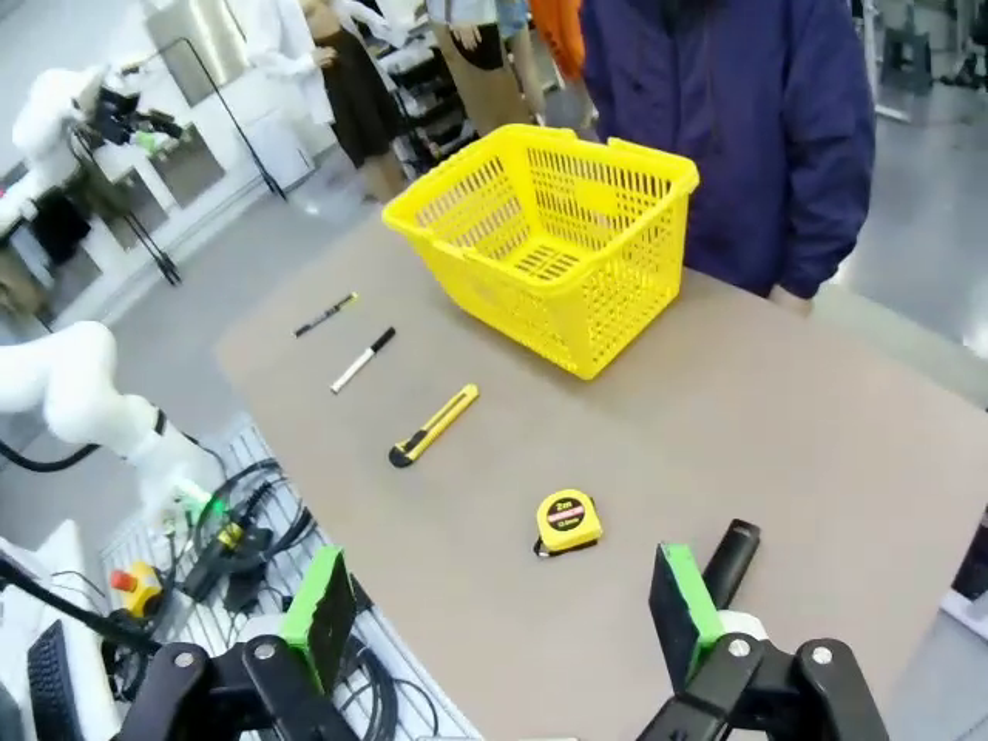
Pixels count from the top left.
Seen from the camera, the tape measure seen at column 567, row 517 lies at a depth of 547 mm.
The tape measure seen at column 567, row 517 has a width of 60 mm.
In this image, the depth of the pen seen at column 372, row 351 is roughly 846 mm.
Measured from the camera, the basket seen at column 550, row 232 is 866 mm away.
